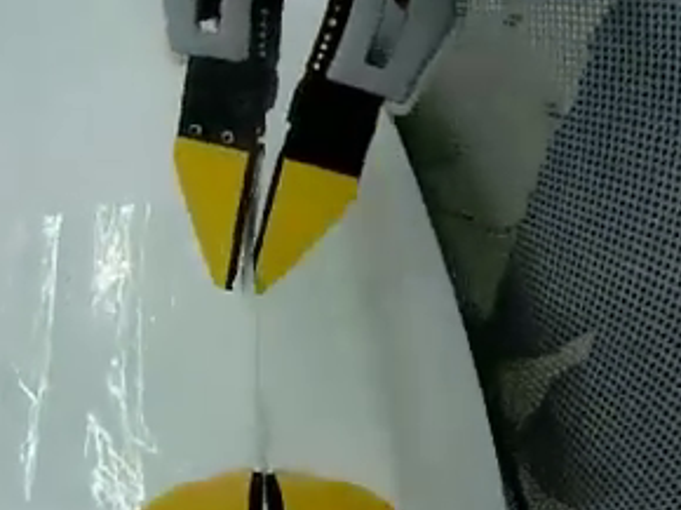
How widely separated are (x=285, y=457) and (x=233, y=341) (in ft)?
0.201

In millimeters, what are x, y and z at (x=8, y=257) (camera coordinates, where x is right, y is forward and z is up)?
(-206, 261, -3)

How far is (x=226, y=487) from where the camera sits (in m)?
0.099

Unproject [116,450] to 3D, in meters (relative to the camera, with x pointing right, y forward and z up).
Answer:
(-0.108, 0.216, -0.099)

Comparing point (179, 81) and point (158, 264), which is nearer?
point (158, 264)

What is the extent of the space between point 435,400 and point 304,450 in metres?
0.064

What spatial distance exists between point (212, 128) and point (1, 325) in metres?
0.213

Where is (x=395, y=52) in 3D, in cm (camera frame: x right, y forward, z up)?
(1.6, 12.5, 5.3)

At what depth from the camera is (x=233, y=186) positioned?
14.1 cm

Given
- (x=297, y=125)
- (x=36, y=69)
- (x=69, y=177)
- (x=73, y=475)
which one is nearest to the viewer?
(x=297, y=125)

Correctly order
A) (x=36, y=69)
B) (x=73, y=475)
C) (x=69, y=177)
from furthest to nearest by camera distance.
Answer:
(x=36, y=69), (x=69, y=177), (x=73, y=475)

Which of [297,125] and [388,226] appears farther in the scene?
[388,226]

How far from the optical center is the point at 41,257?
0.260 m

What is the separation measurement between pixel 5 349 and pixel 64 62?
0.228 m

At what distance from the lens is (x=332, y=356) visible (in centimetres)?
23.0

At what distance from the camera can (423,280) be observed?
0.792 ft

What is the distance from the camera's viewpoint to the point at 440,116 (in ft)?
0.899

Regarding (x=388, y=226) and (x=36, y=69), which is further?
(x=36, y=69)

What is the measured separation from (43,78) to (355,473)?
35.3 cm

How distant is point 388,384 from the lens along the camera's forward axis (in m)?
0.223

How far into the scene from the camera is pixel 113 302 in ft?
0.809

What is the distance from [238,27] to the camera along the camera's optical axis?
12.1 cm

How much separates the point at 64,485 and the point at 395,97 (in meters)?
0.238
